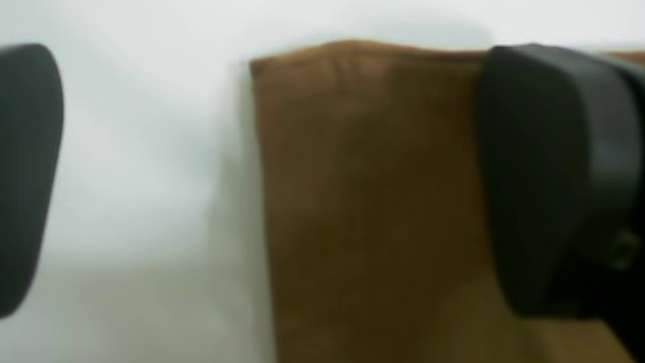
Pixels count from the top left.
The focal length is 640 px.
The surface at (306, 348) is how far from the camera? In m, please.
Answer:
Looks like 0.130 metres.
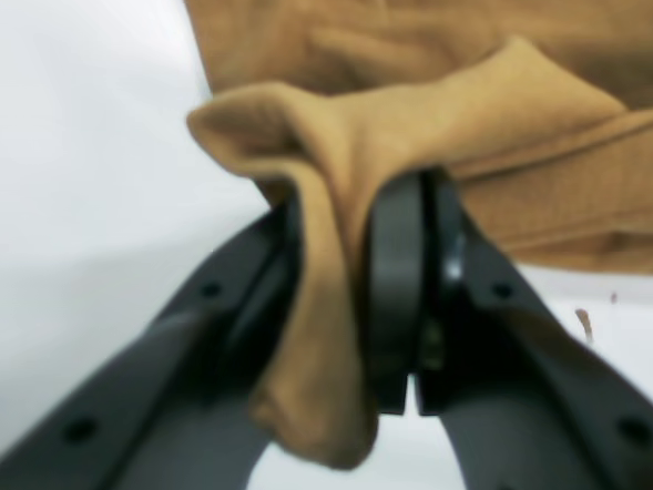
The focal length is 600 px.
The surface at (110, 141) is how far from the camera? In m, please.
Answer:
Looks like 0.241 metres.
